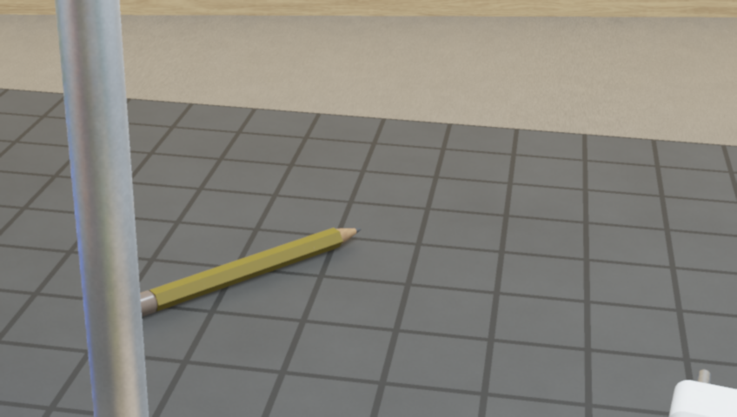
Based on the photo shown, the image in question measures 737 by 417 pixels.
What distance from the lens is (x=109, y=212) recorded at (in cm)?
26.5

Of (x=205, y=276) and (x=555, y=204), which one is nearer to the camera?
(x=205, y=276)

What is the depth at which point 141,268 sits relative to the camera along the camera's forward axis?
0.48m

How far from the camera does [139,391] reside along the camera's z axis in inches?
11.37

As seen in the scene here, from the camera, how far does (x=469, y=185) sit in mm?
563

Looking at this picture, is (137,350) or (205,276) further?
(205,276)

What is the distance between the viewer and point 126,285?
0.901 feet

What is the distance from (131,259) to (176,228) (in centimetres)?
24.4

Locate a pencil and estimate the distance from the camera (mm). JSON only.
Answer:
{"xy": [242, 269], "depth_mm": 471}

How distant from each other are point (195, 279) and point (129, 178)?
19.7cm

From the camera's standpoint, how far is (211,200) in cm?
54.2

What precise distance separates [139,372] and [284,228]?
0.766ft

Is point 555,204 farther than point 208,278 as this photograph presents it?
Yes

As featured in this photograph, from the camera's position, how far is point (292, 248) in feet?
1.59

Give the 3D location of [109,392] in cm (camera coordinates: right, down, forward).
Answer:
(-6.2, 4.4, 28.5)

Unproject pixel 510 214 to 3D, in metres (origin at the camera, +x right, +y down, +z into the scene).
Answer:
(0.064, 0.003, 0.536)

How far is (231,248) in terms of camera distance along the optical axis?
1.641ft

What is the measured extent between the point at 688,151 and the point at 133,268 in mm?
397
